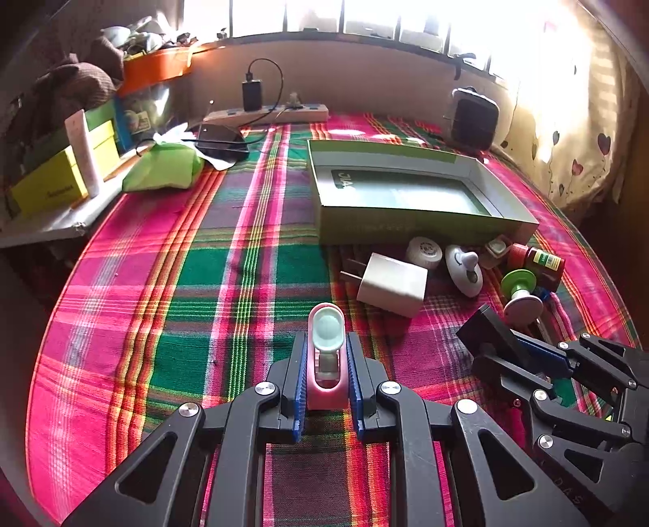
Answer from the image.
Input: Out of the pink clip at (327,386) and the plaid cloth at (194,288), which one is the farther away?
Options: the plaid cloth | the pink clip
Output: the plaid cloth
Input: Tell me how wide the pink clip at (327,386) is.
Options: 1.8cm | 2.8cm
Output: 1.8cm
Input: What's the straight distance from the pink clip at (327,386) over to the plaid cloth at (194,288)?
Options: 21.6cm | 11.6cm
Output: 11.6cm
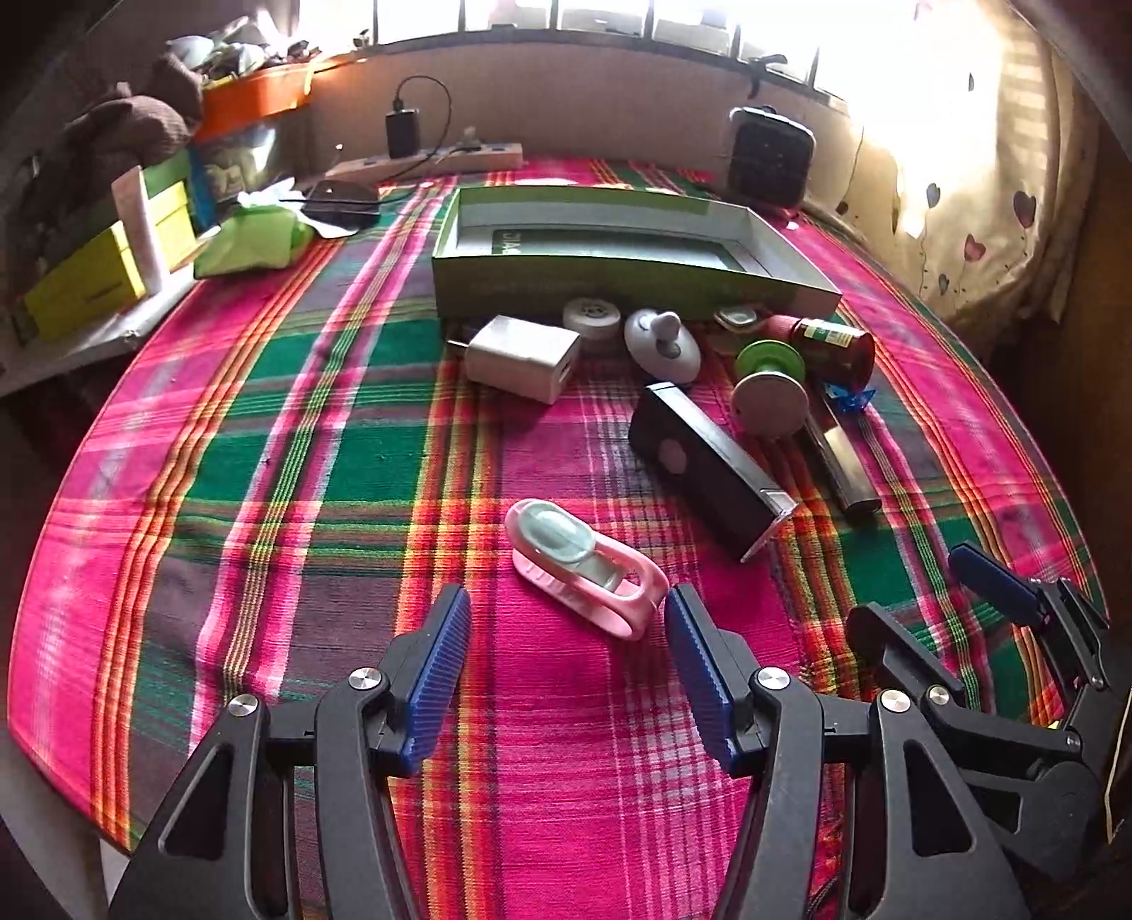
Input: Out of the plaid cloth at (273,496) and the pink clip at (559,554), which one is the farther away?
Options: the plaid cloth | the pink clip
Output: the plaid cloth
Input: What's the straight distance from the plaid cloth at (273,496) over to the green box at (658,234)?
Options: 9.2cm | 32.2cm | 21.2cm | 14.0cm
Output: 32.2cm
